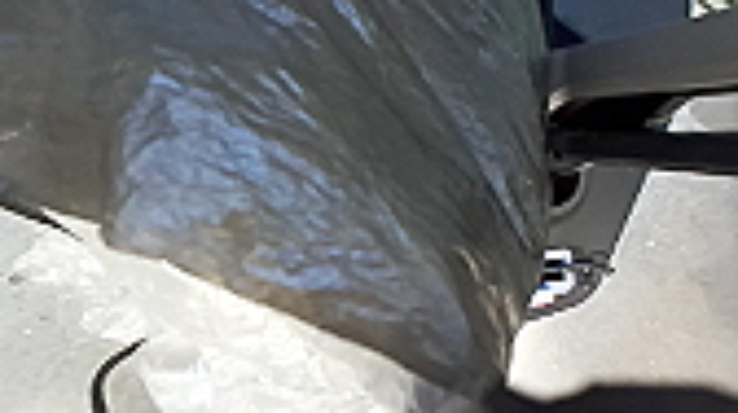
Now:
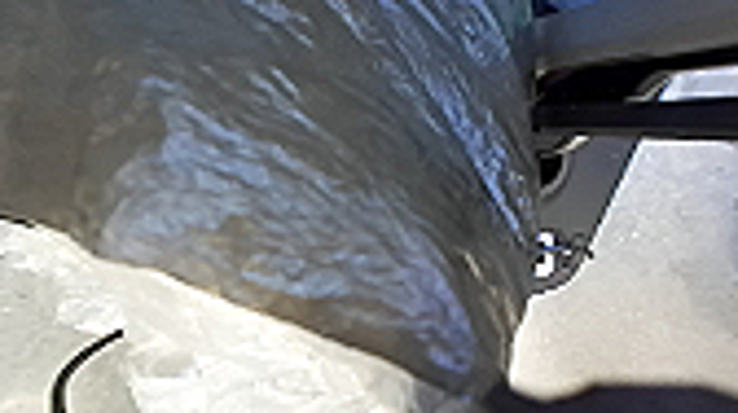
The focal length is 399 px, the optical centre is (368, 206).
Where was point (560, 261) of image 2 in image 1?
[579, 278]
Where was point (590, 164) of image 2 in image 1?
[608, 180]
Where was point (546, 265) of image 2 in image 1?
[565, 283]
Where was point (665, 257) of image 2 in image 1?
[682, 265]
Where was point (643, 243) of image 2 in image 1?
[660, 252]
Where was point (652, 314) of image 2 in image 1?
[670, 323]
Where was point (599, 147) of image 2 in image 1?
[616, 162]
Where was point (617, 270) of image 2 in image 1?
[633, 279]
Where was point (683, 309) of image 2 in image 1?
[702, 318]
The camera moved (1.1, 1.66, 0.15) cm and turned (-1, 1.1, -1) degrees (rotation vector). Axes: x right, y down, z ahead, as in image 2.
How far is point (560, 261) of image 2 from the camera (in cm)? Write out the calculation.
Same point in image 1: (579, 278)
Lens distortion: small
With the camera's turn undone = (579, 278) rotated by (1, -1.1, 1) degrees = (567, 274)
Shift in y = 274 - 261 = 13 px
Pixels from centre = 274 - 206 = 68 px
Depth = (focal length * move down - pixels from centre * move ahead) / shift = (399 * 1.66 - 68 * 0.15) / 13 = (662.34 - 10.2) / 13 = 652.14 / 13 = 50.2 cm
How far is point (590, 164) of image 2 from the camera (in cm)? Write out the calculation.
Same point in image 1: (608, 180)
Lens distortion: small
With the camera's turn undone = (608, 180) rotated by (1, -1.1, 1) degrees = (598, 177)
Shift in y = 177 - 164 = 13 px
Pixels from centre = 177 - 206 = -29 px
Depth = (focal length * move down - pixels from centre * move ahead) / shift = (399 * 1.66 - (-29) * 0.15) / 13 = (662.34 - (-4.35)) / 13 = 666.69 / 13 = 51.3 cm
